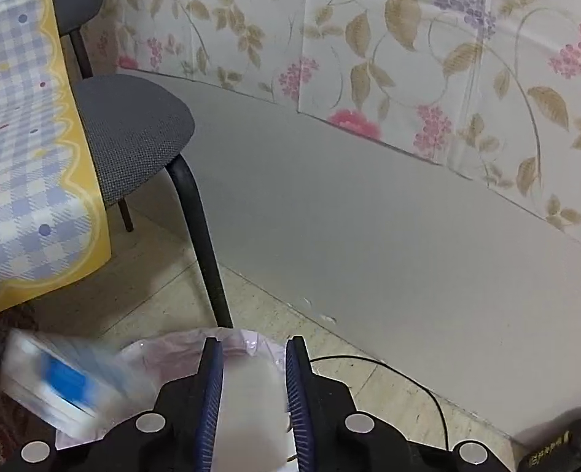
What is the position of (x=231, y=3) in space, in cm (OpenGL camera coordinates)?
(-7.6, 33.8, -47.0)

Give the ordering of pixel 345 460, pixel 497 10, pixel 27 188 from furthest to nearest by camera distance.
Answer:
pixel 497 10
pixel 27 188
pixel 345 460

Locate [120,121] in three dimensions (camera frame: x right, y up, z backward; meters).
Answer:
(-0.160, 0.113, -0.327)

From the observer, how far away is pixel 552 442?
18.30 inches

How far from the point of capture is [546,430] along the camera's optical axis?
501 mm

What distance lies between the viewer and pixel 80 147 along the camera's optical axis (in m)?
0.28

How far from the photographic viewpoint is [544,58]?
0.957 ft

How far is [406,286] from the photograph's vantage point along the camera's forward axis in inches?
22.03

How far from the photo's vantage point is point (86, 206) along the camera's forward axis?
260 millimetres

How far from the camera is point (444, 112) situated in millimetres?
394

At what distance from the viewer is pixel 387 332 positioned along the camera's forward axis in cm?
63.3

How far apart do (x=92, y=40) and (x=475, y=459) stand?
37.07 inches

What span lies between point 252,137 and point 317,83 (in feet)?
0.53

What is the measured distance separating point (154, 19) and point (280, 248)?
0.48m

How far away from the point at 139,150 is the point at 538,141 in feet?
1.33

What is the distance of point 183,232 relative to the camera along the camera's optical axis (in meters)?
0.88

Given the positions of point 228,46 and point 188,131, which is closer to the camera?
point 188,131

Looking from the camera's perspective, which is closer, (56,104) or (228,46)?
(56,104)

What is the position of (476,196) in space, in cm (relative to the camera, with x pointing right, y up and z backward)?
(22.8, 5.0, -42.2)

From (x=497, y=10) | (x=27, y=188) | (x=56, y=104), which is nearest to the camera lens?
(x=27, y=188)

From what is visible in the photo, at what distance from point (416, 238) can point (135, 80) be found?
42.9cm

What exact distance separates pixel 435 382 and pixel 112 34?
3.065 feet

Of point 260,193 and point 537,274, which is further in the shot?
point 260,193
